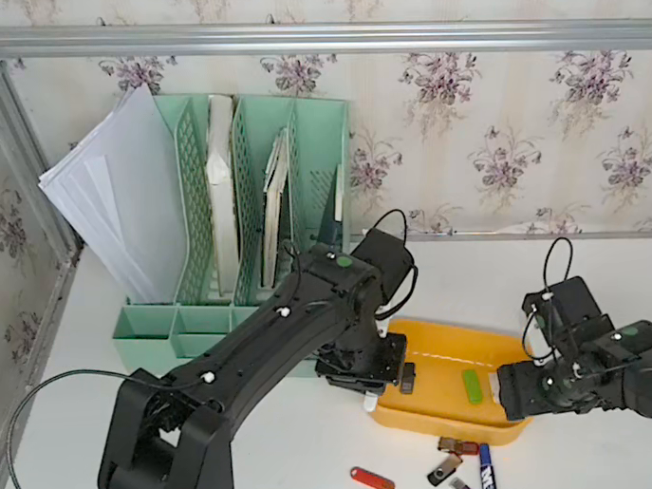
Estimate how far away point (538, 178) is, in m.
1.191
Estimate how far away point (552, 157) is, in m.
1.163
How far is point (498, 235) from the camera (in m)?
1.271
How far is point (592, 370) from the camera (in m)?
0.653
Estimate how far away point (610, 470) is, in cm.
95.6
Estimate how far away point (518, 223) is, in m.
1.266
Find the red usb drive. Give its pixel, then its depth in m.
(368, 478), 0.952 m
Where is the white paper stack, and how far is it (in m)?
(123, 183), 0.960 m
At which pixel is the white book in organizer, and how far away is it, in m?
(220, 169), 0.943 m
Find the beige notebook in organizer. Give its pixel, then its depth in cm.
(276, 172), 102.3 cm
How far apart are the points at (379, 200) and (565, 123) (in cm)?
33.6
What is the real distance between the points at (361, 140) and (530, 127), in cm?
27.4
